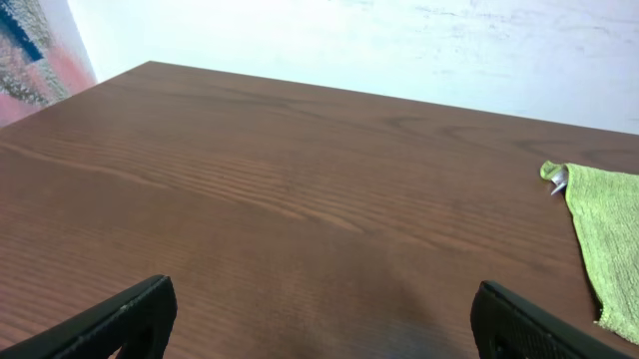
whats the distance gripper tips -> the green cloth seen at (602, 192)
A) 17 in B) 38 in C) 25 in

A

